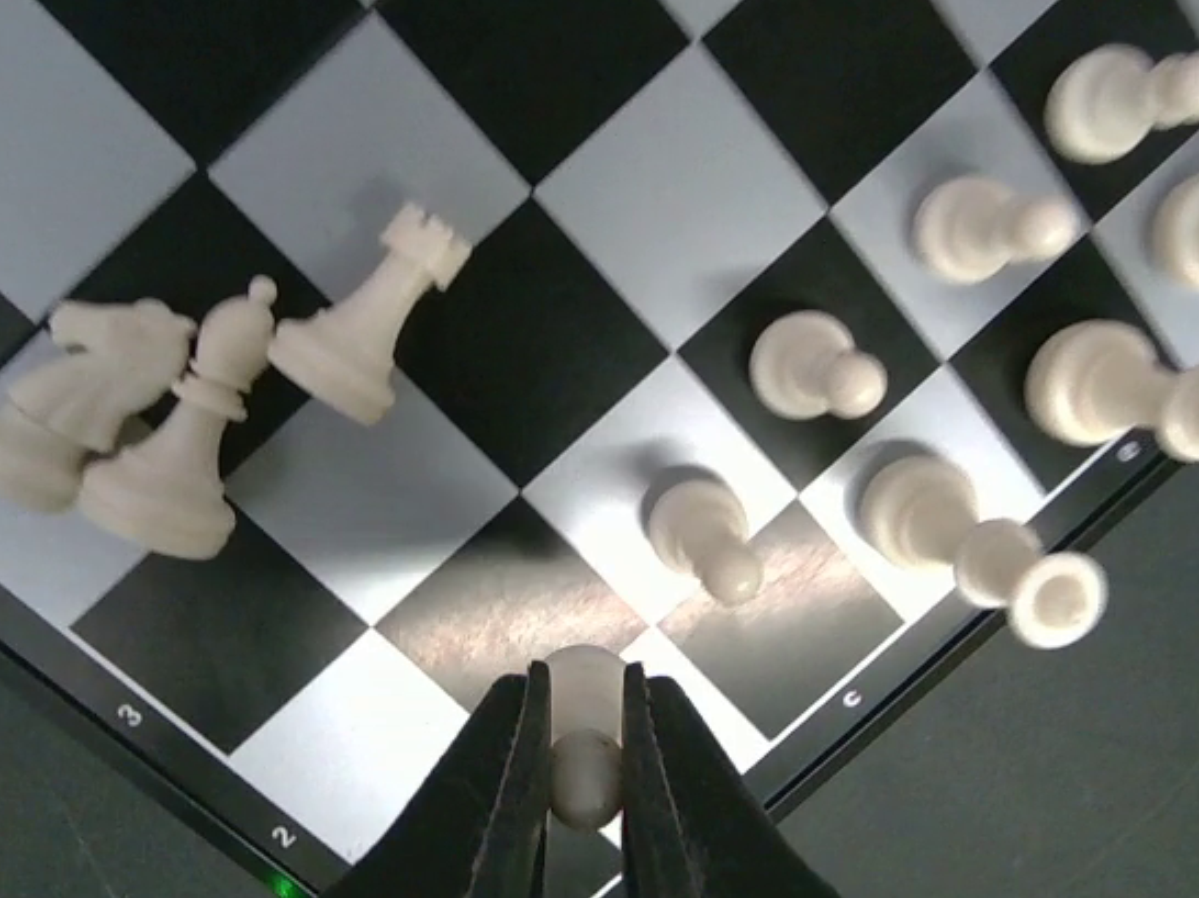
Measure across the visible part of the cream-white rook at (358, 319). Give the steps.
True size ≈ 2.8 cm
Edge pixels: (318, 398), (416, 209)
Size in pixels = √((416 − 318)² + (398 − 209)²) = 213 px
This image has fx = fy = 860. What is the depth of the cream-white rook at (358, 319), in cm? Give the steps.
Distance = focal length × true size ÷ size in pixels = 860 × 2.8 ÷ 213 = 11.3 cm
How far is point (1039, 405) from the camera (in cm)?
13.7
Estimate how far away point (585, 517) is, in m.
0.134
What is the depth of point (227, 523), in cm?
11.7
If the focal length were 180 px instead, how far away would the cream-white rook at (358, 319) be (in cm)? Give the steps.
Distance = focal length × true size ÷ size in pixels = 180 × 2.8 ÷ 213 = 2.4 cm
